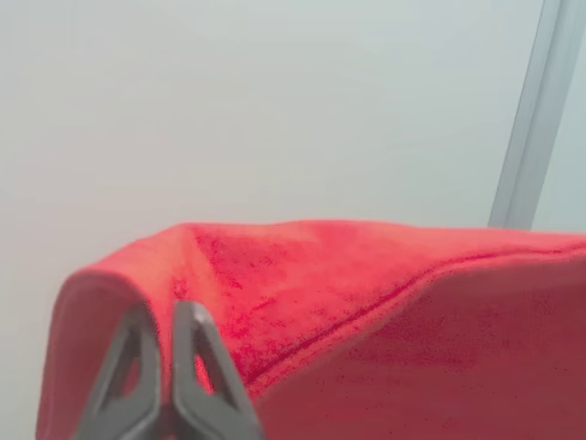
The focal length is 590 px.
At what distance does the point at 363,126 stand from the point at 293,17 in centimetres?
11.0

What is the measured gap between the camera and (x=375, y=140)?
54.3 cm

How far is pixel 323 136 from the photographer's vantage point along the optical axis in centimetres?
51.9

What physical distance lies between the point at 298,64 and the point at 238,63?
0.167ft

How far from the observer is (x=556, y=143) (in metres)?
0.63

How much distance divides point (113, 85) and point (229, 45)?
95 mm

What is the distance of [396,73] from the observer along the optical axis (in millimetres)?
536

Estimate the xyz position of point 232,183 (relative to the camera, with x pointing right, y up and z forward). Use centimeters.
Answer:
(-5.0, 2.9, 48.6)

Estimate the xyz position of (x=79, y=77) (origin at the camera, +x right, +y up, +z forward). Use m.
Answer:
(-0.154, 0.105, 0.421)

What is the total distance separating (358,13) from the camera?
0.51m

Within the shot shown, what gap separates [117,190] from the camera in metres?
0.45

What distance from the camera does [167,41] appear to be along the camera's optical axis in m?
0.45

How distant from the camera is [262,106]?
487mm

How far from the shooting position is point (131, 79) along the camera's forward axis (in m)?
0.44

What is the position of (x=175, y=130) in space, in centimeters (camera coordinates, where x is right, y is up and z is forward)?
(-9.0, 6.9, 45.8)
